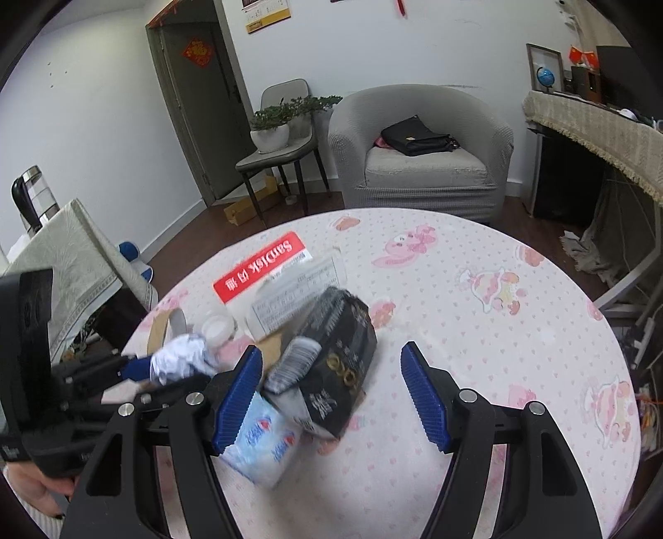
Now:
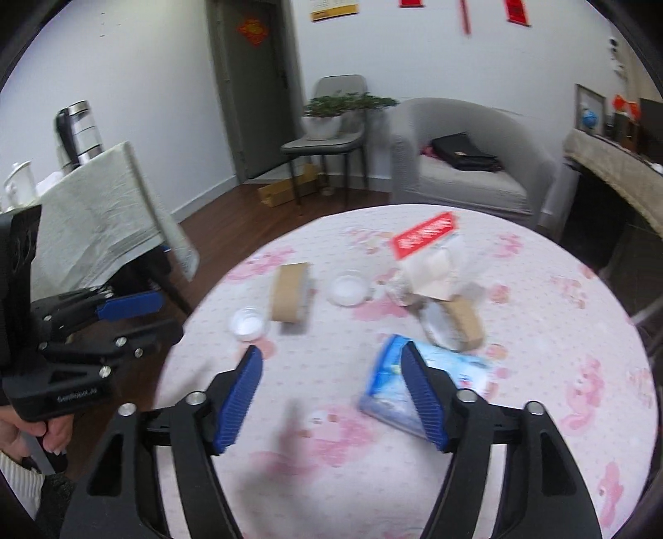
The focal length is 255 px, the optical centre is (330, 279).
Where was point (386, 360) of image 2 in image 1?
hidden
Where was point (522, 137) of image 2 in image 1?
[473, 109]
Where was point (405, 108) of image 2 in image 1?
[346, 104]
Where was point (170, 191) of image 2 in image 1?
[142, 225]
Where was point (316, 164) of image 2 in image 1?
[276, 175]
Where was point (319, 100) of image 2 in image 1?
[261, 113]
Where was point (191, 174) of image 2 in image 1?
[159, 206]
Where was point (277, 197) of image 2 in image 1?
[241, 215]
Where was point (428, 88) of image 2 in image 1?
[372, 78]
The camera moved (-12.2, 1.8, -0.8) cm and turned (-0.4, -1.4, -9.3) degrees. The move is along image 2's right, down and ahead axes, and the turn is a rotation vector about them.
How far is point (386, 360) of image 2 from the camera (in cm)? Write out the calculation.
Match in image 1: hidden, so can't triangulate
Depth by eye ~ 14.9 cm
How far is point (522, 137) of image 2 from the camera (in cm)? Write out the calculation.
Match in image 1: (473, 109)
Lens distortion: too large to triangulate
Depth by eye ~ 74.4 cm
